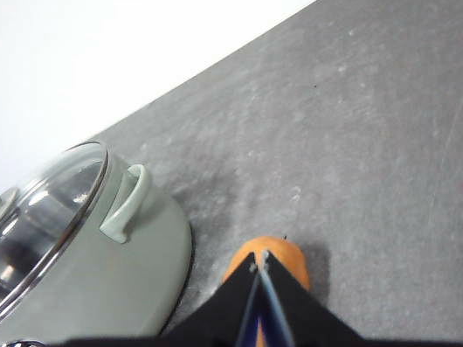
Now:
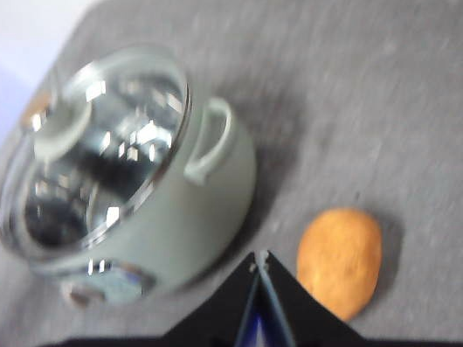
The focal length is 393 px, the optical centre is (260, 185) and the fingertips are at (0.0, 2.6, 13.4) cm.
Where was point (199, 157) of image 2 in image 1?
[117, 212]
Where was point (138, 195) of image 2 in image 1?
[45, 260]
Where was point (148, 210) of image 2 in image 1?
[61, 269]
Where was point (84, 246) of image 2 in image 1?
out of view
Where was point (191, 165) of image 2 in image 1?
[107, 219]
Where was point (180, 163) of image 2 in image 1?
[96, 220]
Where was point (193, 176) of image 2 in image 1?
[110, 229]
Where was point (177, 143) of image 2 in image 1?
[92, 200]
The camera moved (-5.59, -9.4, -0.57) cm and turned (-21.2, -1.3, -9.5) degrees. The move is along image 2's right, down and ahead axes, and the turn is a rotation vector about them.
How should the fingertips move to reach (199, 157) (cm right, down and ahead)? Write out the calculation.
Match in image 1: (117, 212)
Lens distortion: small
Corrected for the turn = (117, 212) rotated by (21.2, 1.3, 9.5) degrees = (129, 39)
Shift in y = 39 − 157 = -118 px
Pixels from centre = 39 − 185 = -146 px
Depth = (focal length × move down − pixels from centre × move ahead) ÷ shift = (393 × (-9.4) − (-146) × (-0.57)) ÷ (-118) = (-3694.2 − 83.22) ÷ (-118) = -3777.42 ÷ (-118) = 32.0 cm
Right of the camera = (x − centre x) × depth ÷ focal length = (199 − 260) × 32.0 ÷ 393 = -5.0 cm
Down from the camera = (y − centre y) × depth ÷ focal length = (157 − 185) × 32.0 ÷ 393 = -2.3 cm
Offset = (right, down, depth) − fingertips = (-5.0, -2.3, 32.0) − (0.0, 2.6, 13.4) = (-5.0, -4.9, 18.6) cm
Between the fingers? no
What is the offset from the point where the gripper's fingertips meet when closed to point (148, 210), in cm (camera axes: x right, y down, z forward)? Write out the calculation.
Match in image 1: (61, 269)
Lens distortion: small
Corrected for the turn = (61, 269) rotated by (21.2, 1.3, 9.5) degrees = (72, 89)
Shift in y = 89 − 210 = -121 px
Pixels from centre = 89 − 185 = -96 px
Depth = (focal length × move down − pixels from centre × move ahead) ÷ shift = (393 × (-9.4) − (-96) × (-0.57)) ÷ (-121) = (-3694.2 − 54.72) ÷ (-121) = -3748.92 ÷ (-121) = 31.0 cm
Right of the camera = (x − centre x) × depth ÷ focal length = (148 − 260) × 31.0 ÷ 393 = -8.8 cm
Down from the camera = (y − centre y) × depth ÷ focal length = (210 − 185) × 31.0 ÷ 393 = 2.0 cm
Offset = (right, down, depth) − fingertips = (-8.8, 2.0, 31.0) − (0.0, 2.6, 13.4) = (-8.8, -0.6, 17.6) cm
Between the fingers? no
